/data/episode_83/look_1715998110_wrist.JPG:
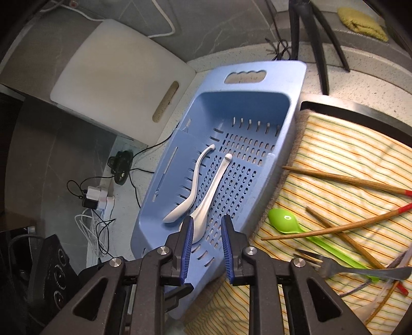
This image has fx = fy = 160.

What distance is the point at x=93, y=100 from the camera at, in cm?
Around 28.7 cm
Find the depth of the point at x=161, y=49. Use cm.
Around 33.1 cm
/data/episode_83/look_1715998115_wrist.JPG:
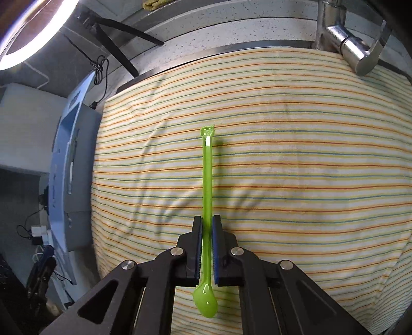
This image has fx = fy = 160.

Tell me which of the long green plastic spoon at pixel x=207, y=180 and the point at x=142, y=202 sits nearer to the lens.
The long green plastic spoon at pixel x=207, y=180
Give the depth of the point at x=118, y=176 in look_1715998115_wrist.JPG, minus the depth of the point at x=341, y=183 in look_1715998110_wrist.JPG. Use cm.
5.5 cm
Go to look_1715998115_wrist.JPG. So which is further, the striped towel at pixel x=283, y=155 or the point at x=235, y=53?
The point at x=235, y=53
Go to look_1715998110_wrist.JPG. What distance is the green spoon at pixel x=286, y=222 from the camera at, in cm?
Around 15.9 cm
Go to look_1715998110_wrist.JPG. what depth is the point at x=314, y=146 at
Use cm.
Around 15.7 cm
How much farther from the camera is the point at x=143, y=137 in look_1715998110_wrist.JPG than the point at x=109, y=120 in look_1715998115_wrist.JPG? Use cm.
20.4 cm
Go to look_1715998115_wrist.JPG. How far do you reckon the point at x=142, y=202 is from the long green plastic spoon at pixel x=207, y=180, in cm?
Around 8.7 cm
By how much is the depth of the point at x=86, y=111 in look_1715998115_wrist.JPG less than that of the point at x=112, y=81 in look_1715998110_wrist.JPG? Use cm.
10.6 cm
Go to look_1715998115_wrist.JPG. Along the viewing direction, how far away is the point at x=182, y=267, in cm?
Around 7.2 cm
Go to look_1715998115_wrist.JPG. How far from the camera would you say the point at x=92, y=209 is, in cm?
Around 20.9 cm
